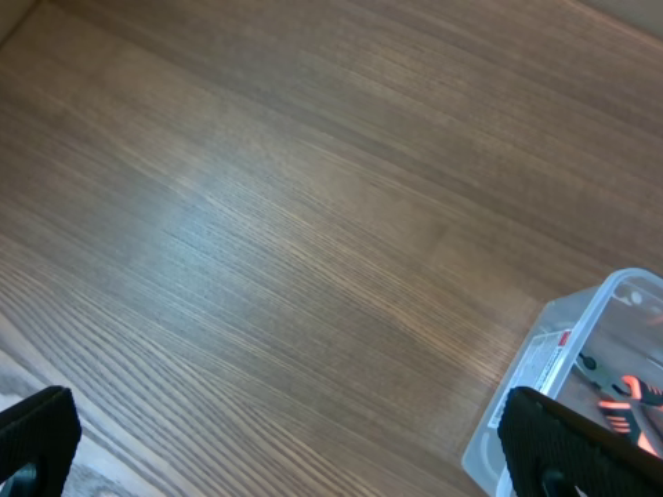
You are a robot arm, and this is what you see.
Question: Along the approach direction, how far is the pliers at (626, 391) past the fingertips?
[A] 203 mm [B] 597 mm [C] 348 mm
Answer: A

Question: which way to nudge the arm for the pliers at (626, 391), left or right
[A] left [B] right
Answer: B

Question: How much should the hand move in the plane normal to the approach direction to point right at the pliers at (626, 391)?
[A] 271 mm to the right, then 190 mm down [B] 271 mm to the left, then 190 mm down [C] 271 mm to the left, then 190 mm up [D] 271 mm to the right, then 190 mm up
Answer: A

